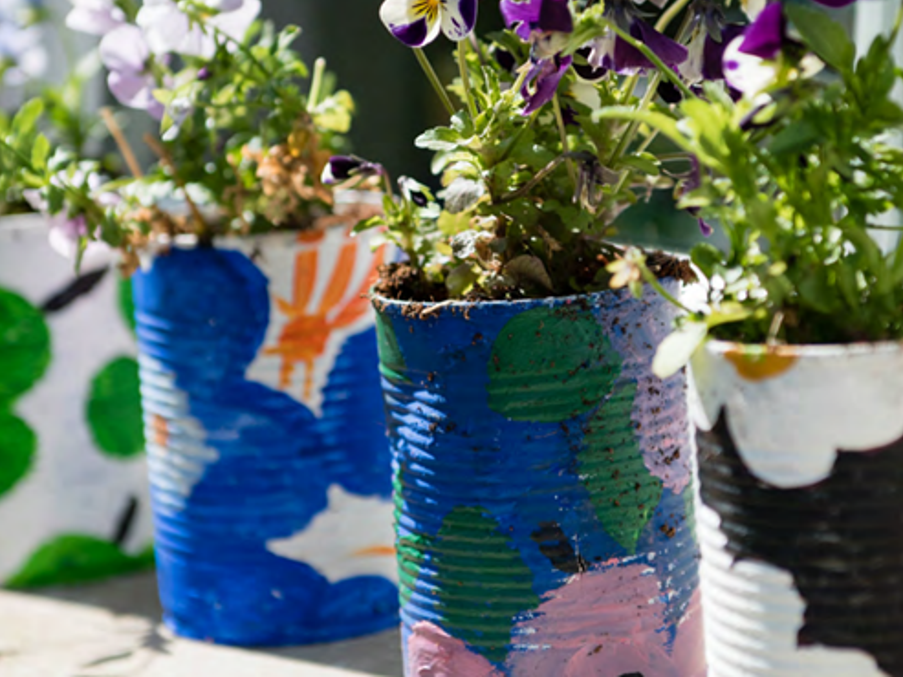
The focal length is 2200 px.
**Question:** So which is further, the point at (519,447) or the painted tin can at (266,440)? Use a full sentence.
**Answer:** Ranking the point at (519,447) and the painted tin can at (266,440) by depth, the farther comes out as the painted tin can at (266,440).

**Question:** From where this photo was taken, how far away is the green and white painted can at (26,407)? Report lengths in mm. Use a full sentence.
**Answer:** The green and white painted can at (26,407) sits 655 mm from the camera.

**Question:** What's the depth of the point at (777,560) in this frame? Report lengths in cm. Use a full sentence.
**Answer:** The camera sees the point at (777,560) at a depth of 45.0 cm.

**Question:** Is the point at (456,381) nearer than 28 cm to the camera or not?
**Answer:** No

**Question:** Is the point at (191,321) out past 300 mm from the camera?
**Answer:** Yes

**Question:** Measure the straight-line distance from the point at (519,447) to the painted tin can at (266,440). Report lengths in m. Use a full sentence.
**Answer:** The straight-line distance between the point at (519,447) and the painted tin can at (266,440) is 0.103 m.

